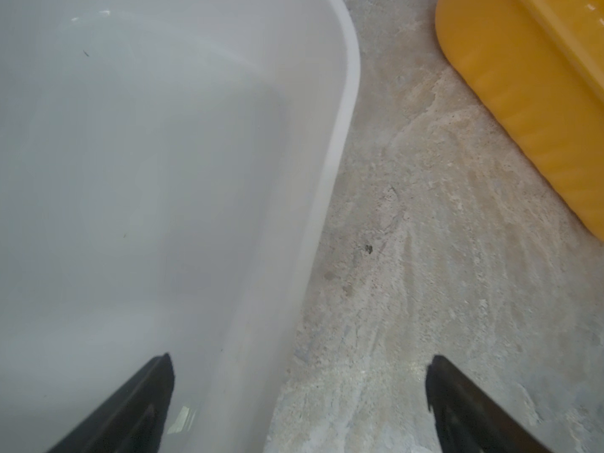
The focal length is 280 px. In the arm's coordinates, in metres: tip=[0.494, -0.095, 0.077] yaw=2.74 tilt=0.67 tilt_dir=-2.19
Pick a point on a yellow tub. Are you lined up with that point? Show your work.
Yellow tub: pixel (568, 90)
Where the gripper would land if lowered vertically: (277, 331)
Gap right in the image ~ 0.147 m
Gap up in the image ~ 0.117 m
Image right, in the arm's axes = (cos(yaw), sin(yaw)) = (cos(2.74), sin(2.74)) = (-0.920, 0.391)
Image up, in the arm's axes = (-sin(yaw), cos(yaw)) = (-0.391, -0.920)
Move = gap right * image right + gap up * image up = 0.147 * (-0.920, 0.391) + 0.117 * (-0.391, -0.920) = (-0.181, -0.050) m
New position = tip + move = (0.494, -0.095) + (-0.181, -0.050) = (0.313, -0.145) m
Length of the move = sqrt((-0.181)**2 + (-0.050)**2) = 0.188 m
Lined up (within 0.02 m)? 0.188 >= 0.02, so no
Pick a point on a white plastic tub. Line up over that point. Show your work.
White plastic tub: pixel (129, 92)
Where the gripper would land if lowered vertically: (277, 331)
Gap right in the image ~ -0.083 m
Gap up in the image ~ 0.121 m
Image right, in the arm's axes = (cos(yaw), sin(yaw)) = (cos(2.74), sin(2.74)) = (-0.920, 0.391)
Image up, in the arm's axes = (-sin(yaw), cos(yaw)) = (-0.391, -0.920)
Move = gap right * image right + gap up * image up = -0.083 * (-0.920, 0.391) + 0.121 * (-0.391, -0.920) = (0.029, -0.144) m
New position = tip + move = (0.494, -0.095) + (0.029, -0.144) = (0.523, -0.239) m
Length of the move = sqrt(0.029**2 + (-0.144)**2) = 0.147 m
Already lined up (within 0.02 m)? 0.147 >= 0.02, so no
